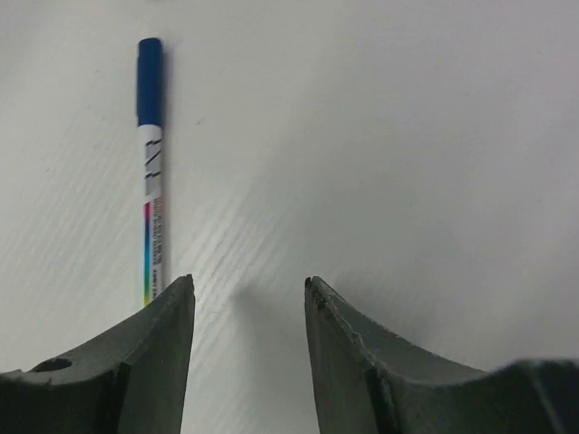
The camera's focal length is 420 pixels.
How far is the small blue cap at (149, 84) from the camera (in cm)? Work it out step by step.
Physical size ≈ 4.0 cm
Edge pixels: (149, 38), (149, 123)
Size in pixels = 123 − 38 = 85 px
Depth = focal length × physical size / size in pixels = 420 × 4.0 / 85 = 19.8 cm
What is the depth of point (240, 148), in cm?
18.4
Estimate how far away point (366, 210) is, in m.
0.17
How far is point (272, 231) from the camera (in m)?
0.17
